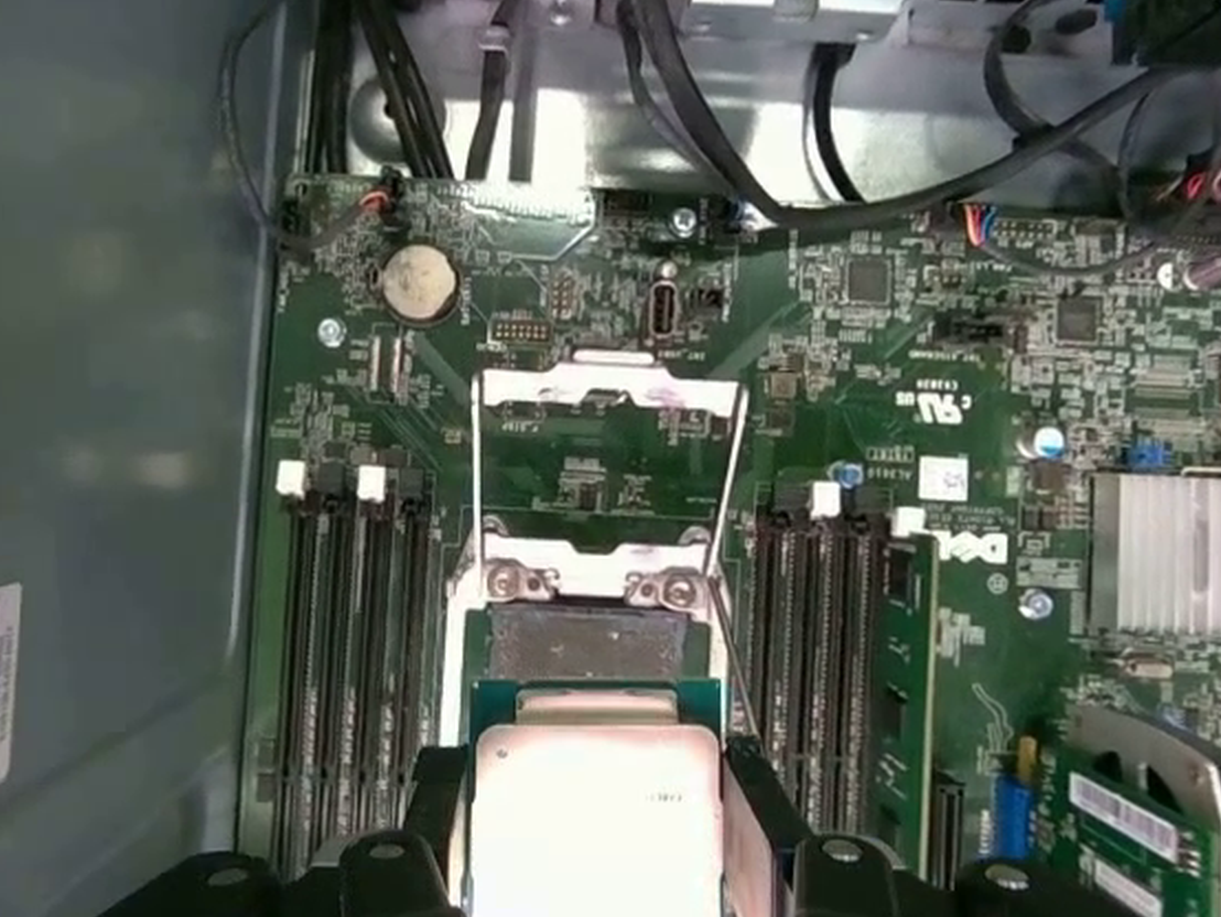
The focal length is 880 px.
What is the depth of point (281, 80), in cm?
23.9
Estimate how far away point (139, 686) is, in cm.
17.7
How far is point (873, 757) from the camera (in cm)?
22.6
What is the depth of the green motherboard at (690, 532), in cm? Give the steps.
Real size: about 22.7 cm
Edge pixels: (259, 525), (1112, 539)
Apparent size = sqrt((1112 - 259)^2 + (539 - 525)^2) = 853 px
Depth = focal length * real size / apparent size = 880 * 22.7 / 853 = 23.4 cm
